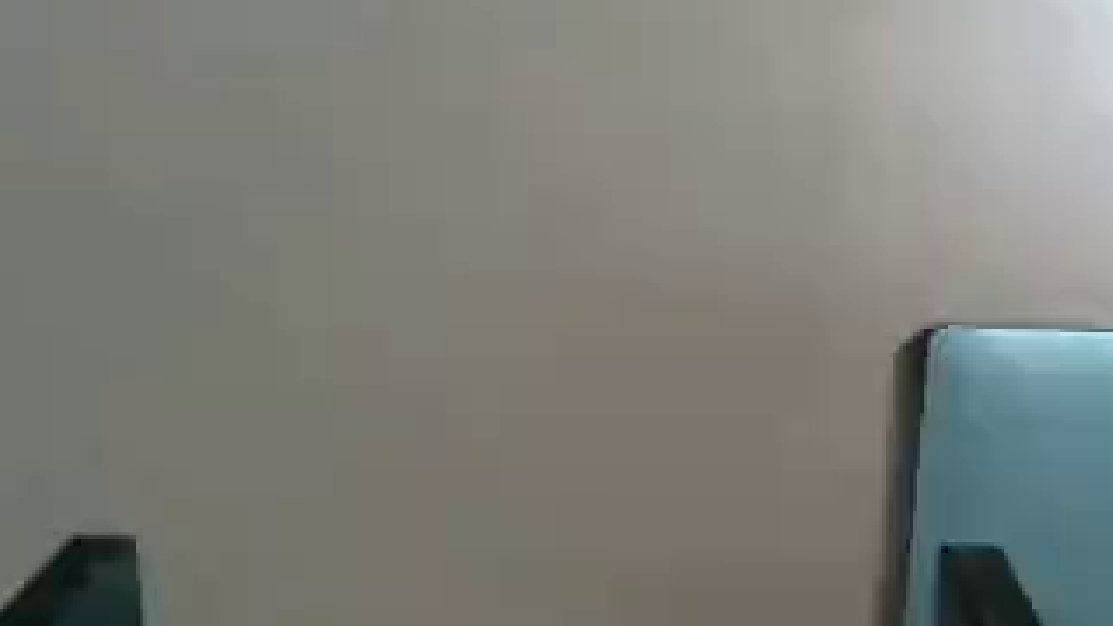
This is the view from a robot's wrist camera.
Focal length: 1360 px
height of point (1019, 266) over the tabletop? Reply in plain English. Its height is 0 mm.
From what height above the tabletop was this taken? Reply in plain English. It's 628 mm up.
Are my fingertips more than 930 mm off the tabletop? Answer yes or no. No
